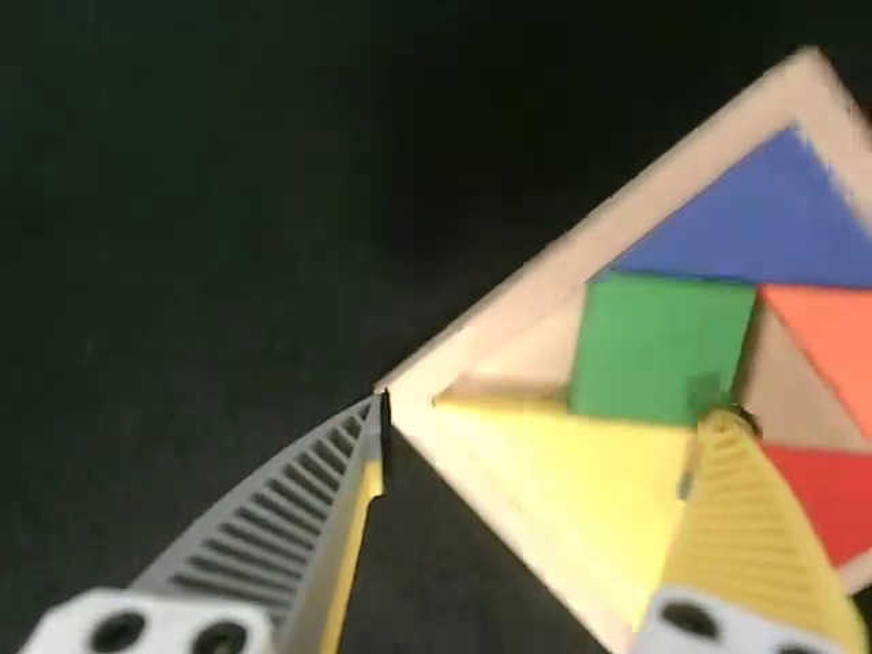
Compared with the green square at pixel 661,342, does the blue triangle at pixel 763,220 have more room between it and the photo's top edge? no
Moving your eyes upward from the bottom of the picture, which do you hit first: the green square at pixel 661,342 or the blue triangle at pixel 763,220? the green square
